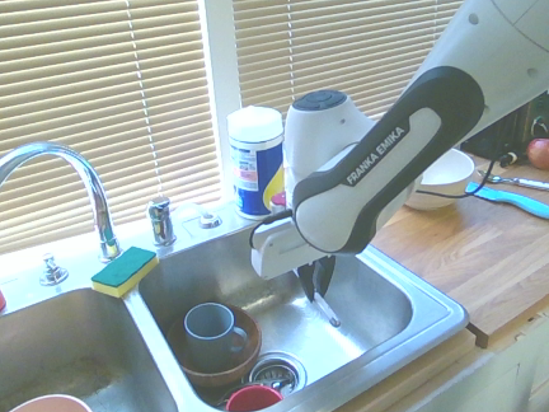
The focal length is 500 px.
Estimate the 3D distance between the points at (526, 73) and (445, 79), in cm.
6.6
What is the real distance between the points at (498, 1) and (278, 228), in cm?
40.0
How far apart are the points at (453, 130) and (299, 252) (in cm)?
34.1
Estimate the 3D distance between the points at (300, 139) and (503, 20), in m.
0.272
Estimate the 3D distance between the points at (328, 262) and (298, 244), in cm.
8.3
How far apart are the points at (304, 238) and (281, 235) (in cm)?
4.3
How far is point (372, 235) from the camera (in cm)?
51.7
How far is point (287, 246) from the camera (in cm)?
69.7
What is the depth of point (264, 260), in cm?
68.4
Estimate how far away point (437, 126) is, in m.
0.441
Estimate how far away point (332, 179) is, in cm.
51.8
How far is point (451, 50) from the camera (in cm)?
43.6
